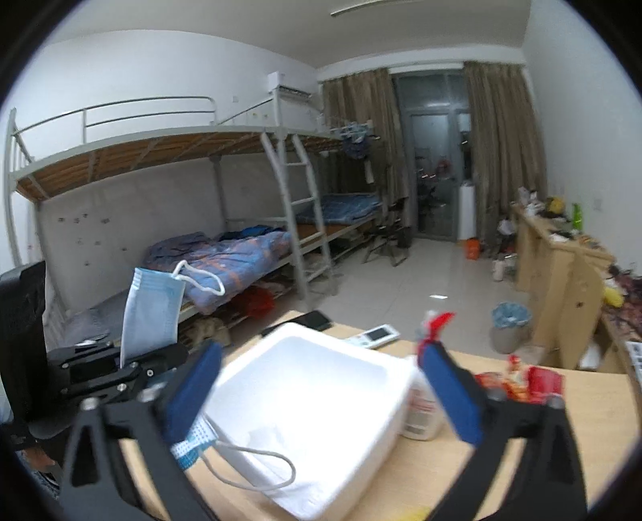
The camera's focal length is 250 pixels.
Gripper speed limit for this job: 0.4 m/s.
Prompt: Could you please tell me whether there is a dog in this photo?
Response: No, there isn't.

Prompt: What distance is there between the point near [152, 313] and the red-capped bottle near [425, 404]? Report lengths in m.
Response: They're about 0.29 m apart.

Prompt: Tell me the distance from the viewpoint to the surface at [266, 198]. Report lengths in m.
Response: About 2.94 m.

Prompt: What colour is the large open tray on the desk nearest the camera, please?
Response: The tray is white.

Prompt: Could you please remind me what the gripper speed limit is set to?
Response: The gripper speed limit is set to 0.4 m/s.

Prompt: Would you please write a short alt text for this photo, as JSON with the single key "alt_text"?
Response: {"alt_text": "Wide-angle view from a gripper over a wooden desk in a dormitory room with metal bunk beds and curtains by a glass door."}

